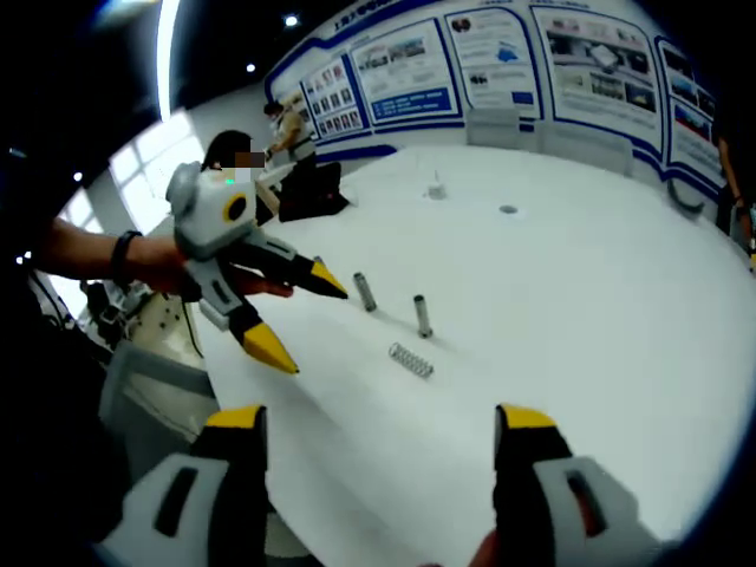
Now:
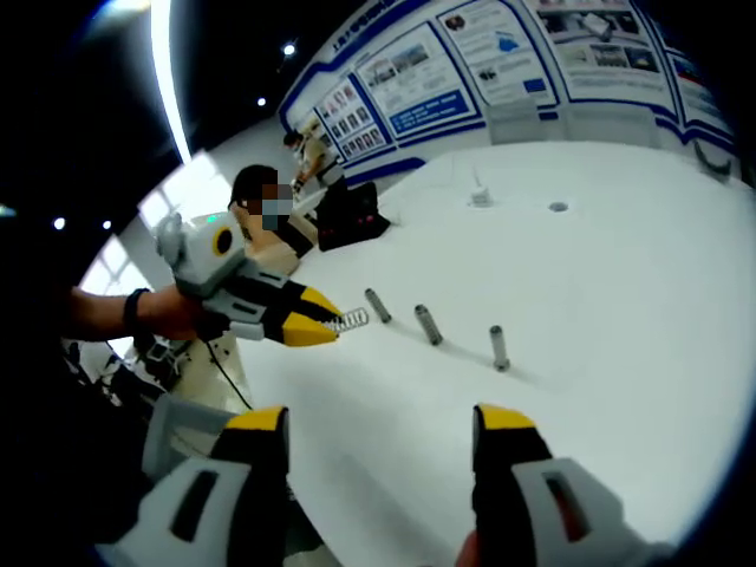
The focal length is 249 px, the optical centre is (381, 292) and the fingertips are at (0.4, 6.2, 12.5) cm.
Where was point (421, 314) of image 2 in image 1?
[358, 281]
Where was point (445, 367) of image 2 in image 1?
[378, 334]
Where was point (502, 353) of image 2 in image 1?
[425, 322]
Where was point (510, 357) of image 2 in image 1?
[433, 327]
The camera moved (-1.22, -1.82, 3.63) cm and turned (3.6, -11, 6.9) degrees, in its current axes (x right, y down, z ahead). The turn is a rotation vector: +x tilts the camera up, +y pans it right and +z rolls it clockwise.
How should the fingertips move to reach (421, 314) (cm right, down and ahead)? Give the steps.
Same point in image 1: (358, 281)
Lens distortion: too large to triangulate
Estimated depth ≈ 25.5 cm
Right of the camera = (x − centre x) × depth / focal length = (421 − 381) × 25.5 / 249 = 4.1 cm
Down from the camera = (y − centre y) × depth / focal length = (314 − 292) × 25.5 / 249 = 2.3 cm
Offset = (right, down, depth) − fingertips = (4.1, 2.3, 25.5) − (0.4, 6.2, 12.5) = (3.7, -3.9, 13.0) cm
Between the fingers? no
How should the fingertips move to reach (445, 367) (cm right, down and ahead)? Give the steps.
Same point in image 1: (378, 334)
Lens distortion: too large to triangulate
Estimated depth ≈ 25.2 cm
Right of the camera ≈ 6.9 cm
Down from the camera ≈ 8.1 cm
Offset = (right, down, depth) − fingertips = (6.9, 8.1, 25.2) − (0.4, 6.2, 12.5) = (6.5, 1.9, 12.7) cm
Between the fingers? no
